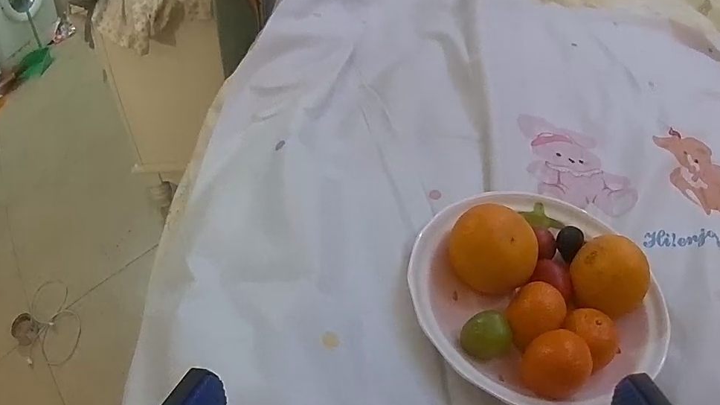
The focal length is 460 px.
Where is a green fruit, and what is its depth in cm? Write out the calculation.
Pixel: (486, 336)
Edges: (474, 314), (495, 356)
Size in pixels = √((495 − 474)² + (356 − 314)²) = 47 px
Real size ≈ 3.0 cm
Distance = focal length × real size / size in pixels = 460 × 3.0 / 47 = 29.4 cm
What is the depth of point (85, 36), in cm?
59.3
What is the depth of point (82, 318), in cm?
79.3
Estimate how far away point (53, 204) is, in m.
1.007
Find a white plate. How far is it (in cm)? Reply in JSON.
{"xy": [441, 298], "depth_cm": 31.4}
